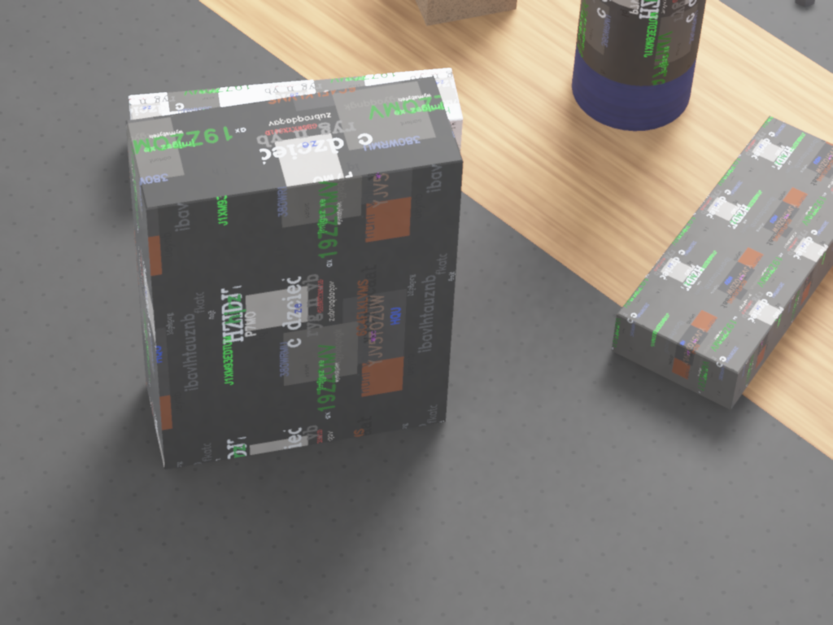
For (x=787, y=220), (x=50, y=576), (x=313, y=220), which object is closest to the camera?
(x=313, y=220)

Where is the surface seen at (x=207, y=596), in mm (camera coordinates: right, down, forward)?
(-112, 152, 1367)

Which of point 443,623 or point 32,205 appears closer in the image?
point 443,623

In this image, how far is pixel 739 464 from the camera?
1435mm

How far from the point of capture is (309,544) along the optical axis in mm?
1390

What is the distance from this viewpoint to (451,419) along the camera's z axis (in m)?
1.449

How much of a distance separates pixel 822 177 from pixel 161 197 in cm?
46.0

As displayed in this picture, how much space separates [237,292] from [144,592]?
176 millimetres

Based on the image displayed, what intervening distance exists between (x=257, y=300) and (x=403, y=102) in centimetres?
12.8

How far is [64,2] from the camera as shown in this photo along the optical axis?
5.435ft

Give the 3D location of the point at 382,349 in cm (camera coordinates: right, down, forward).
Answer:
(-1.8, 2.0, 138.3)

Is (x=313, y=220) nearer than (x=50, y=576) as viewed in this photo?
Yes

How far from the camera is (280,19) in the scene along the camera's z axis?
5.424ft

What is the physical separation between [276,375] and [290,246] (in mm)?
104

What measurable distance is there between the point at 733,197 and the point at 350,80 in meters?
0.245

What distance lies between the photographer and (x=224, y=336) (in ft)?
4.405

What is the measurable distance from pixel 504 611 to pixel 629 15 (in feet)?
1.251

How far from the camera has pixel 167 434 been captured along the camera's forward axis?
1.395 metres

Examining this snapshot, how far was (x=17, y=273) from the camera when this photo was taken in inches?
59.37

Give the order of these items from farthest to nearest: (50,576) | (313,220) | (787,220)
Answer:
(787,220), (50,576), (313,220)

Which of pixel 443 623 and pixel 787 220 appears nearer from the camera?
pixel 443 623

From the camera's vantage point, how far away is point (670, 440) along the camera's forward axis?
144.4 cm

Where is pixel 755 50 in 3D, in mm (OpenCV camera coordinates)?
(219, -169, 1649)
